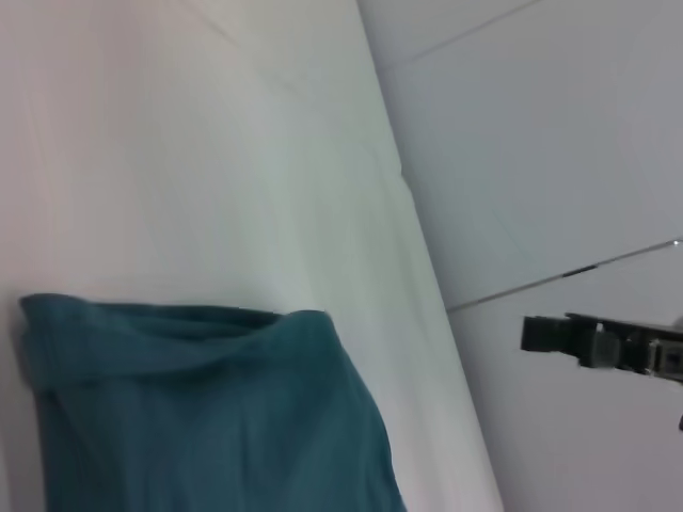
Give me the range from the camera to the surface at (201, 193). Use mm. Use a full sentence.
Relative to the camera, the surface at (201, 193) sits at a depth of 419 millimetres.
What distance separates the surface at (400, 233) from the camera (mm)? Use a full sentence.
Along the camera's viewing axis, the surface at (400, 233) is 830 millimetres out.
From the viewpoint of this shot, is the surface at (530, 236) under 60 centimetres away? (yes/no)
no
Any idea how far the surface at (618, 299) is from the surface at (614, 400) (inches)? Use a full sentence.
Taking depth into account, the surface at (618, 299) and the surface at (614, 400) are 5 inches apart.
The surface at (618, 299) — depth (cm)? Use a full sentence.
Relative to the camera, the surface at (618, 299) sits at a depth of 83 centimetres.
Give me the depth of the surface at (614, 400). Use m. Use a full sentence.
The estimated depth of the surface at (614, 400) from the camera is 0.82 metres.
